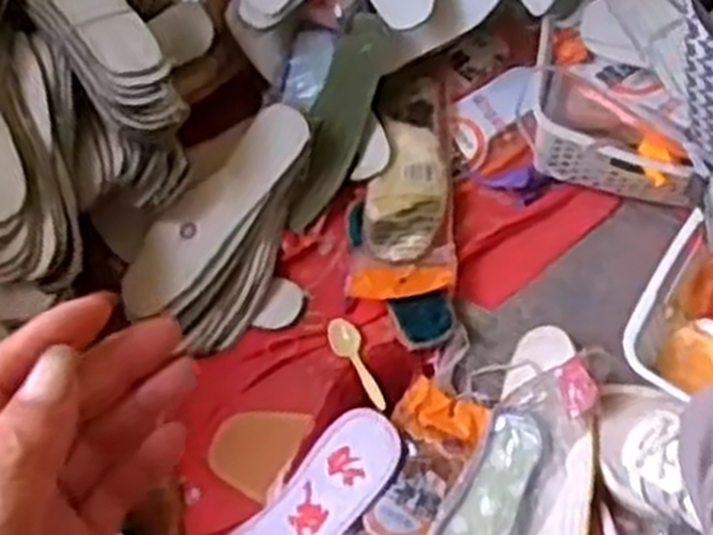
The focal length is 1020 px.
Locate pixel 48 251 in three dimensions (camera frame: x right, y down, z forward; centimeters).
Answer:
(-23.3, -1.5, 83.7)

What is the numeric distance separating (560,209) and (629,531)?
0.288m

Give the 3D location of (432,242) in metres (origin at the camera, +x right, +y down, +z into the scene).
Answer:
(0.067, -0.022, 0.899)

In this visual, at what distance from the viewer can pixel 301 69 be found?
958 millimetres

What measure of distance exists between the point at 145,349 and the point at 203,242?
564 millimetres

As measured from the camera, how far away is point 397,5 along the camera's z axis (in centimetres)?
88.7

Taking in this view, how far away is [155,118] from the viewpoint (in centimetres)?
84.9

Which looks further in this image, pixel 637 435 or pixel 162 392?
pixel 637 435

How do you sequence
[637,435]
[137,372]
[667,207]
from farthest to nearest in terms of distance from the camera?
[667,207], [637,435], [137,372]

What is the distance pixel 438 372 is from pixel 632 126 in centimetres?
26.6

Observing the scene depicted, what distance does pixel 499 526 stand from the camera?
0.788 m

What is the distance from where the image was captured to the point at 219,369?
3.074 feet

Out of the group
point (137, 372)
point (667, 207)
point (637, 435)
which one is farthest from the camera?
point (667, 207)

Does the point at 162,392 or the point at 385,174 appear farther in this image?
the point at 385,174

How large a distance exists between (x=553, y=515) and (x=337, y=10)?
47.4cm

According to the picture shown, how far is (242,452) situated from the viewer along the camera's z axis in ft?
2.883

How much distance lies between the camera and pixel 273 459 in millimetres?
871

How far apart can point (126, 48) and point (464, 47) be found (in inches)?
12.77

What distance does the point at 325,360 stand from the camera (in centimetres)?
89.3

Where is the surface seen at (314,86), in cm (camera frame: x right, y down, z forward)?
(-3.8, -16.7, 95.1)

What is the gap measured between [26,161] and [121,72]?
0.099 m

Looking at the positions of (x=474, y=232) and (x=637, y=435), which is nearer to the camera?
(x=637, y=435)

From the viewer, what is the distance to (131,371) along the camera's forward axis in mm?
355
